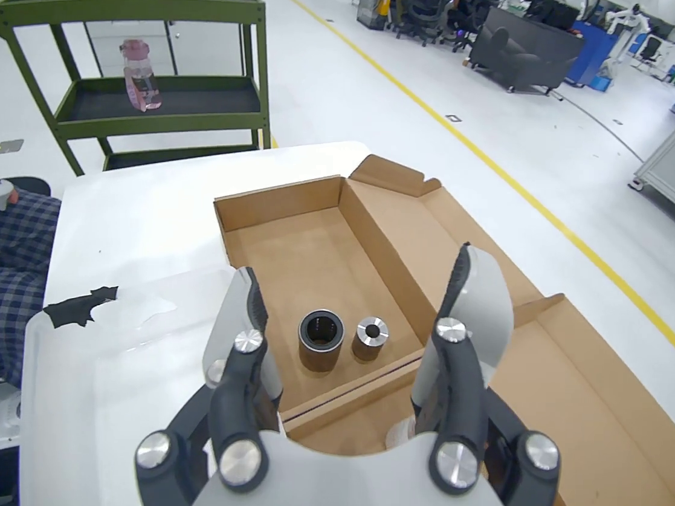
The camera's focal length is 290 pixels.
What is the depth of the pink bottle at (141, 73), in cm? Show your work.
Actual span: about 9.2 cm
Edge pixels: (124, 78), (153, 71)
Span in the image = sqrt((153 - 124)^2 + (78 - 71)^2) = 30 px
Distance from the camera = focal length * actual span / span in the image = 290 * 9.2 / 30 = 88.9 cm
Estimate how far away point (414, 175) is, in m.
0.56
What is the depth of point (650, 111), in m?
3.38
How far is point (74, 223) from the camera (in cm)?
43.7
